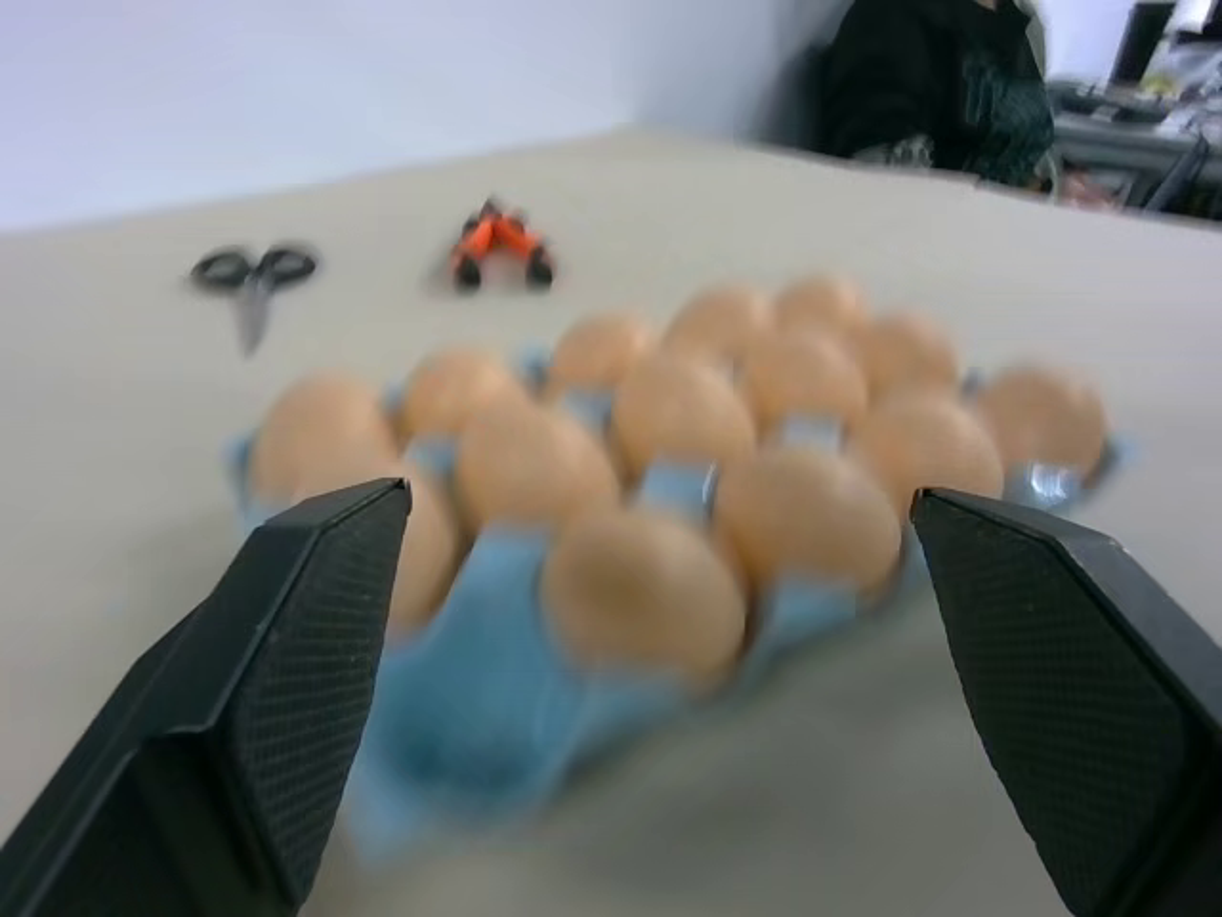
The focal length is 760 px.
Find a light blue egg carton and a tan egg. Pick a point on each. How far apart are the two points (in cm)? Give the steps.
Light blue egg carton: at (482, 725), depth ~ 14.3 cm
Tan egg: at (638, 591), depth ~ 15.0 cm
Difference in the image plane ~ 3.9 cm
Depth difference = 15.0 - 14.3 = 0.7 cm
Distance = sqrt(difference in the image plane**2 + depth difference**2) = sqrt(3.9**2 + 0.7**2) = 4.0 cm
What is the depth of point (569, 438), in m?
0.182
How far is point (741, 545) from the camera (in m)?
0.171
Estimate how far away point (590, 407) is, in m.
0.205
